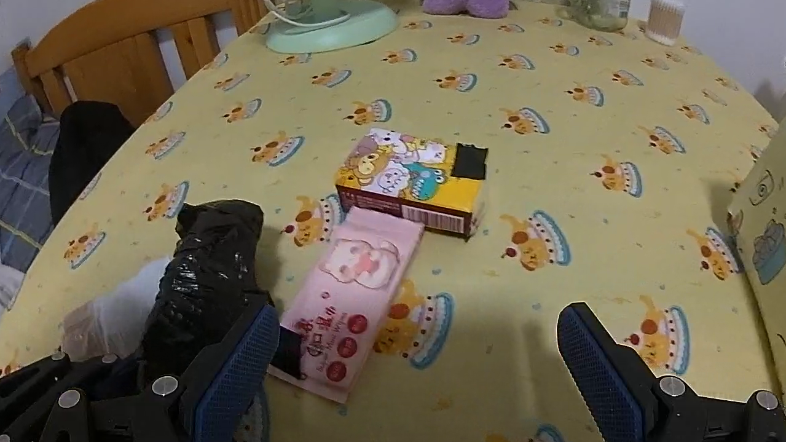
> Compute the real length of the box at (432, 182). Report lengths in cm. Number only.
7.4
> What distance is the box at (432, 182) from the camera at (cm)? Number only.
18.5
